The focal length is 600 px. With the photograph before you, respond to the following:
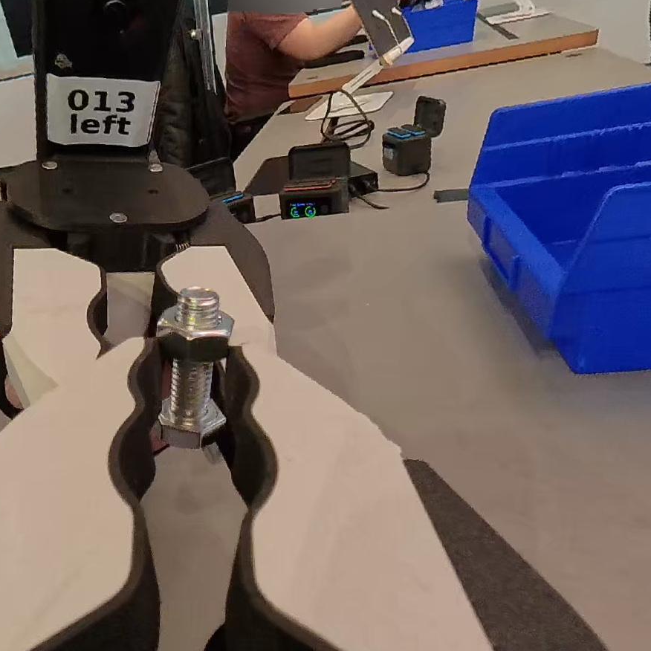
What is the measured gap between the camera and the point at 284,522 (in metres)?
0.079

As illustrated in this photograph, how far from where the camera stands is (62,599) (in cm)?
6.1

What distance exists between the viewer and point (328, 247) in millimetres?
576

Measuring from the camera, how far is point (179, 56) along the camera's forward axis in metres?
1.935

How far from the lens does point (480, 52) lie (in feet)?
5.779

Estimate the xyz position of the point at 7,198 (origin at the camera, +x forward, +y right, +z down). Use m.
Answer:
(0.201, -0.114, -0.045)

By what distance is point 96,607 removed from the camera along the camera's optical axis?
6.1cm

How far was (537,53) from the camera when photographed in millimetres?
1773

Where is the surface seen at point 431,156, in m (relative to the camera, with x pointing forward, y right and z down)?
(1.020, 0.142, -0.248)

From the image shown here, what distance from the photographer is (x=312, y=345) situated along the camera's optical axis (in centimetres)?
40.9

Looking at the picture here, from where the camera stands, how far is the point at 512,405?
336 millimetres
